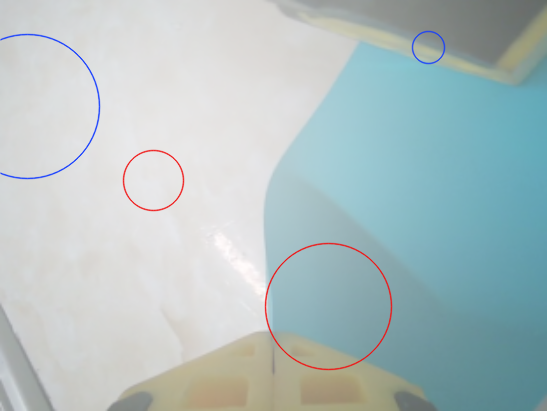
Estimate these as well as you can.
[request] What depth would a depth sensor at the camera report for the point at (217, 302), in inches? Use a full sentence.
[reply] The point at (217, 302) lies at roughly 5.7 inches from the camera.
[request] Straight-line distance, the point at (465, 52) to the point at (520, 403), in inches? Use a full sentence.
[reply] Measured in 3D, the distance from the point at (465, 52) to the point at (520, 403) is 3.6 inches.
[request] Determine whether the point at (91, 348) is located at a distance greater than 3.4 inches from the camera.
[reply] yes
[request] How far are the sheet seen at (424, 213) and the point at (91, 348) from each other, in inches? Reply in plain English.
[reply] Straight-line distance, the sheet seen at (424, 213) to the point at (91, 348): 6.1 inches.
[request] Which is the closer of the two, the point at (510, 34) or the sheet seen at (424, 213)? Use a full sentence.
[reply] Checking the point at (510, 34) against the sheet seen at (424, 213), the one with less depth is the point at (510, 34).
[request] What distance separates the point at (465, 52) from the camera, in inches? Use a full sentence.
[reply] The point at (465, 52) sits 2.9 inches from the camera.
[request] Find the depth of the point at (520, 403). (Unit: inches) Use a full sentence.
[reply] The range from the camera to the point at (520, 403) is 3.9 inches.
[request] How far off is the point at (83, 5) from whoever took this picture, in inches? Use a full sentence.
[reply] The distance between the lens and the point at (83, 5) is 7.8 inches.
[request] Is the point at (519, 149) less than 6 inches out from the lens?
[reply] yes
